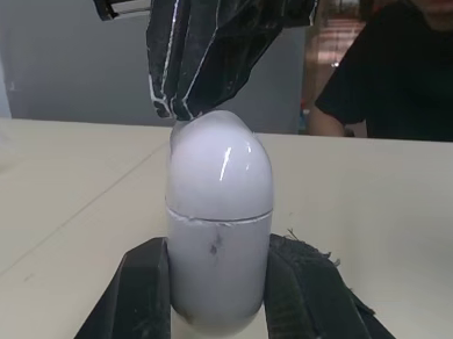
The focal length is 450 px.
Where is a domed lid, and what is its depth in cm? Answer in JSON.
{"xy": [218, 170], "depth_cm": 7.8}
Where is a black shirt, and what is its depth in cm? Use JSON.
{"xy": [419, 83], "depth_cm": 84.4}
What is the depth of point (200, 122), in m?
0.087
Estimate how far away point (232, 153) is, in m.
0.080
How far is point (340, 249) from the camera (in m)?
0.304
